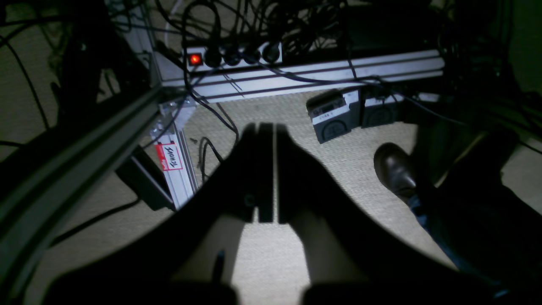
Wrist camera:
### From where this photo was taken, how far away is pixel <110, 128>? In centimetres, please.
28.6

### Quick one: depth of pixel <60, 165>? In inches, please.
8.5

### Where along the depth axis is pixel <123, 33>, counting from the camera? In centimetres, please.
39.7

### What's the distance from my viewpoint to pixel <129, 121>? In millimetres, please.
326

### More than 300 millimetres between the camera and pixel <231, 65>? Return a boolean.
True

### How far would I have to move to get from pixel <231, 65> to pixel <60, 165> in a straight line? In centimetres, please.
32.6

